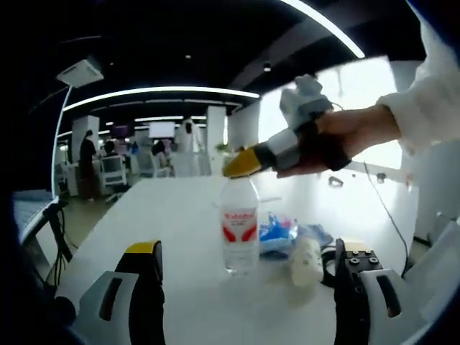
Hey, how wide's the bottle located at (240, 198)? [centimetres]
4.4 cm or so.

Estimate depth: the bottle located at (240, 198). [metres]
Close to 0.184 m.

